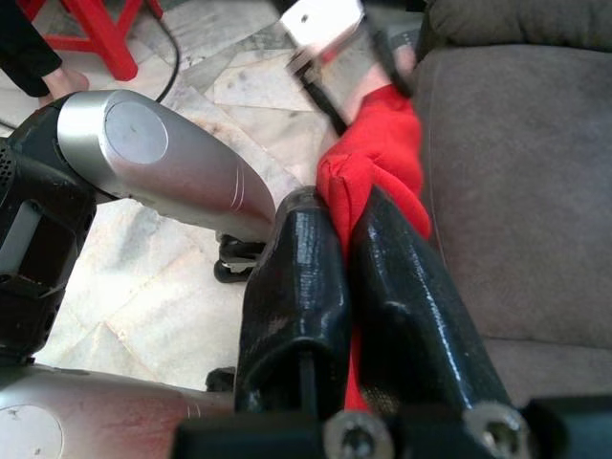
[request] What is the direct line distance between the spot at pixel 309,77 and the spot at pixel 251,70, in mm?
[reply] 904 mm.
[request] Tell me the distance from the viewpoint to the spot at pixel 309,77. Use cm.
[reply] 24 cm.
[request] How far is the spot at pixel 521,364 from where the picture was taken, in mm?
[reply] 424 mm.
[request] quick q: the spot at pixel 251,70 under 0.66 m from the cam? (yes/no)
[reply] No.
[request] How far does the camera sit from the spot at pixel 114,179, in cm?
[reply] 29 cm.
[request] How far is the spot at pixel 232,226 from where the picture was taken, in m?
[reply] 0.45 m.
